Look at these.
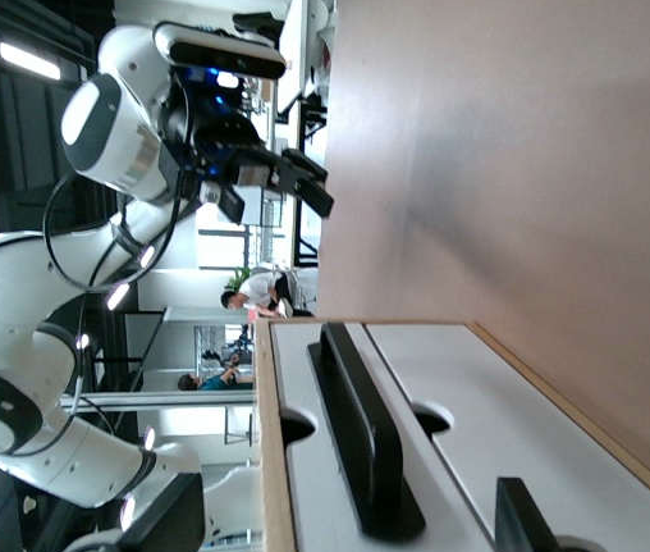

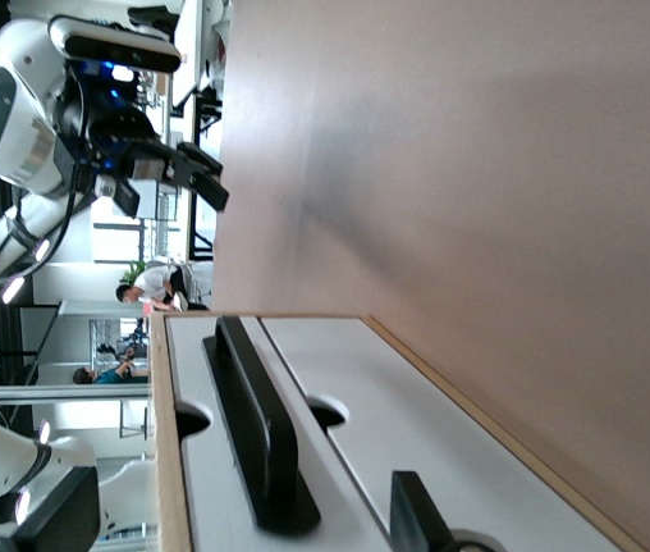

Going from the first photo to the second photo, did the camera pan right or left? right
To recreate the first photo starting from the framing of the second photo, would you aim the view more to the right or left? left
